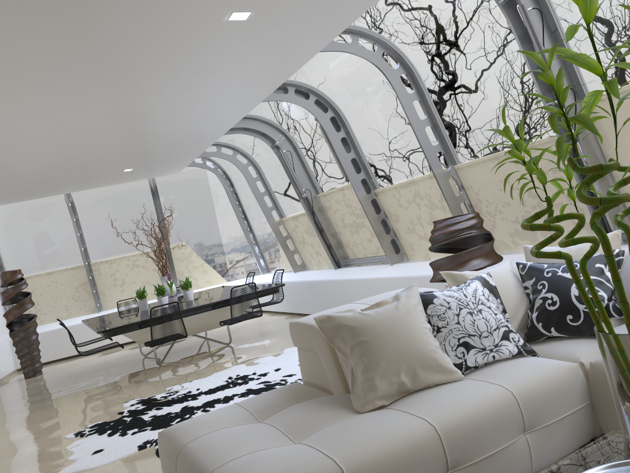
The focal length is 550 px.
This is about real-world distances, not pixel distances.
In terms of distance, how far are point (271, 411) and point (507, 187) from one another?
3475mm

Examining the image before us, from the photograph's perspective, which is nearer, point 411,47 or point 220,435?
point 220,435

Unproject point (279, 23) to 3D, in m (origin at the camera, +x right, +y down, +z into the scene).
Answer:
(-0.26, -1.55, 3.99)

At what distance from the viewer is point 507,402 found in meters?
2.45

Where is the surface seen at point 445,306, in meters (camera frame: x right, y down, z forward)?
(0.71, 0.38, 2.95)

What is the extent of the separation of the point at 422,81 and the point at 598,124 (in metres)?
1.89

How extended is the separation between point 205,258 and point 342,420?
920 cm

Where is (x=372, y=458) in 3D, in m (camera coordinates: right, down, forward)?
(0.22, 0.87, 2.13)

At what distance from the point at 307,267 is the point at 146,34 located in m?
6.67

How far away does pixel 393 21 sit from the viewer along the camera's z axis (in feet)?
17.0

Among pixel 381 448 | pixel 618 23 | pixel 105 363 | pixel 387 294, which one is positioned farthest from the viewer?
pixel 105 363

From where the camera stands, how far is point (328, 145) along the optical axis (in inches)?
278

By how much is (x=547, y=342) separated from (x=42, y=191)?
26.2 feet

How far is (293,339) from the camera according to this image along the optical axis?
3416mm

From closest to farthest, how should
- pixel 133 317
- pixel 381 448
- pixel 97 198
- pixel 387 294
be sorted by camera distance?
pixel 381 448 < pixel 387 294 < pixel 133 317 < pixel 97 198

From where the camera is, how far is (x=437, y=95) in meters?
5.56

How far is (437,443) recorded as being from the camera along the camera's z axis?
7.38ft

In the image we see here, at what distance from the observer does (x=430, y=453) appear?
2219mm

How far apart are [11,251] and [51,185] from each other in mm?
2916

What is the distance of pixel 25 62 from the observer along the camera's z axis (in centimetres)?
371

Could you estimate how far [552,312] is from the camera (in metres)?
3.01

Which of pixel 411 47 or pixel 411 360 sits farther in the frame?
pixel 411 47

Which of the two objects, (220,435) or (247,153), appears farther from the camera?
(247,153)
